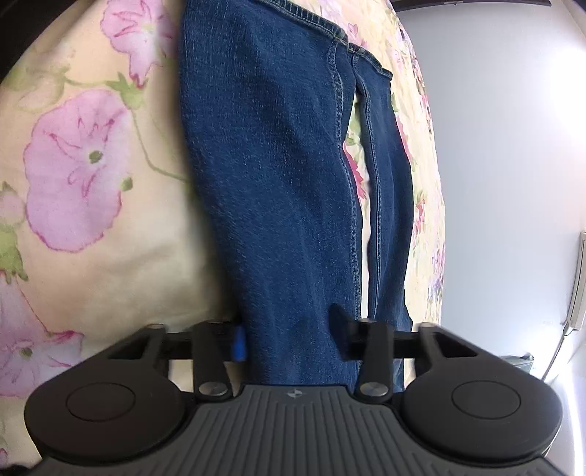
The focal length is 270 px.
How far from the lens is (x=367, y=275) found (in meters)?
0.33

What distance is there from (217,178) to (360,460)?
4.75 inches

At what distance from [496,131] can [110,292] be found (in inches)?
83.76

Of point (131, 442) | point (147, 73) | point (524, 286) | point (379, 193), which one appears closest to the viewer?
point (131, 442)

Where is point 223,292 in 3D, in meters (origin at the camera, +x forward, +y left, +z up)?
(0.139, 0.037, -0.024)

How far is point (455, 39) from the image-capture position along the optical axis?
144.2 cm

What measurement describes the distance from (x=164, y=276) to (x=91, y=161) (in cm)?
5.9

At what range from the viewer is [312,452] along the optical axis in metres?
0.04

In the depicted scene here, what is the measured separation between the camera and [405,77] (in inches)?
20.21

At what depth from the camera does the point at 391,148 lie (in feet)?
1.25

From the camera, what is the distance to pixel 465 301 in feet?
5.35

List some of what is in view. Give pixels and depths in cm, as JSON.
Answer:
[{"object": "floral cream bedsheet", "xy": [110, 238], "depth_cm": 8.8}]

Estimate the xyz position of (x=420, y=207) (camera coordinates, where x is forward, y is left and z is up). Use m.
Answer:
(0.558, -0.278, 0.085)

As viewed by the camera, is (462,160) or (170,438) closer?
(170,438)

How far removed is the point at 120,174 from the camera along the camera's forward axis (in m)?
0.09

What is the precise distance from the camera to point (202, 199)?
0.12 meters

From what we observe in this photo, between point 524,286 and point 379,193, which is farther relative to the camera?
point 524,286

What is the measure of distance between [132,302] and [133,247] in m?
0.02
